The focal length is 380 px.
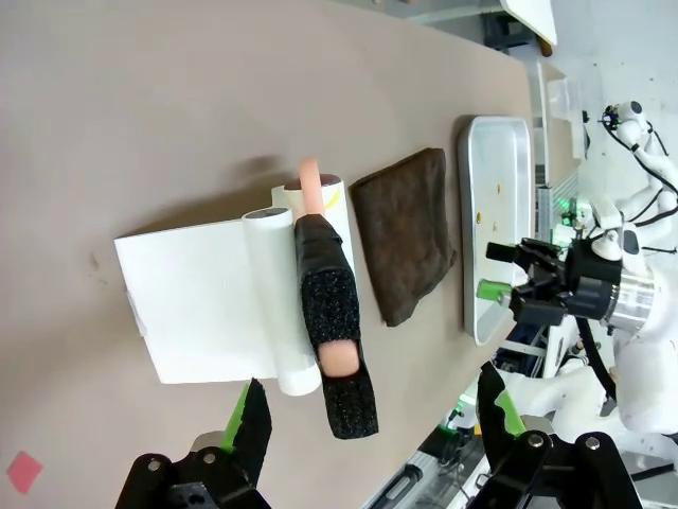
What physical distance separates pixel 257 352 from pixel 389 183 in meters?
0.227

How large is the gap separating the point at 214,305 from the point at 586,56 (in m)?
3.832

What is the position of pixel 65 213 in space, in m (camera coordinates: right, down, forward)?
(-0.155, -0.026, 0.178)

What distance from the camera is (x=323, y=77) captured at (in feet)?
1.008

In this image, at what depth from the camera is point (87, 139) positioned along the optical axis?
181 millimetres

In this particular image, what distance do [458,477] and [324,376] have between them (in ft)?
3.662

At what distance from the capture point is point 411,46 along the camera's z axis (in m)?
0.397

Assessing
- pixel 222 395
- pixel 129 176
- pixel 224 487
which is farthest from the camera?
pixel 222 395

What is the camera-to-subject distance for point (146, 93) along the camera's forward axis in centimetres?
20.2

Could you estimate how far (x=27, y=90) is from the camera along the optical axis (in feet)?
0.479

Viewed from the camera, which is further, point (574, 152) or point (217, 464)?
point (574, 152)

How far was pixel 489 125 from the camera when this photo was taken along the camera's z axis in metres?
0.562

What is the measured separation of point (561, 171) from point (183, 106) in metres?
2.129

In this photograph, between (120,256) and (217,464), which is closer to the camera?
(217,464)

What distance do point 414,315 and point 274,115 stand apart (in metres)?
0.301

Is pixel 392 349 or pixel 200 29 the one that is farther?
pixel 392 349

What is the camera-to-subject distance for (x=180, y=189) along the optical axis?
0.233 m

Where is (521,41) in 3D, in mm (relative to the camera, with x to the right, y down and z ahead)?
(1541, -1838, 2625)

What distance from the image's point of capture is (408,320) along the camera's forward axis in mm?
463

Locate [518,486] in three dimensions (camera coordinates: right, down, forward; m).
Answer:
(0.045, 0.057, 0.078)

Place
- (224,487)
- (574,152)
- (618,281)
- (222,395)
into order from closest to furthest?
(224,487)
(222,395)
(618,281)
(574,152)

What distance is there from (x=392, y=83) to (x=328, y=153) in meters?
0.128

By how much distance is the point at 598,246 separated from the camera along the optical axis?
0.368m
